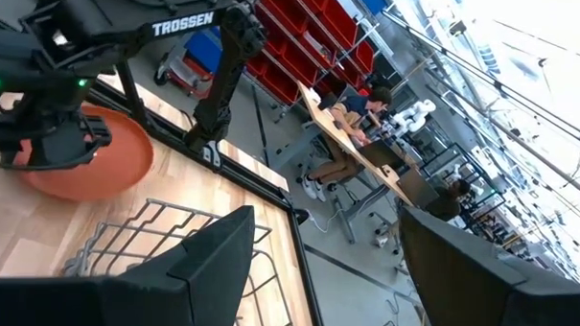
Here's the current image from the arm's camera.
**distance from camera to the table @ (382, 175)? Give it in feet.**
9.5 ft

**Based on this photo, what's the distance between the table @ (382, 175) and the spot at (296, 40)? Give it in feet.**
6.0 ft

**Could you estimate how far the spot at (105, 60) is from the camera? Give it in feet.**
1.2 ft

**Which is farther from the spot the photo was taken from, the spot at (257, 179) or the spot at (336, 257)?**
the spot at (336, 257)

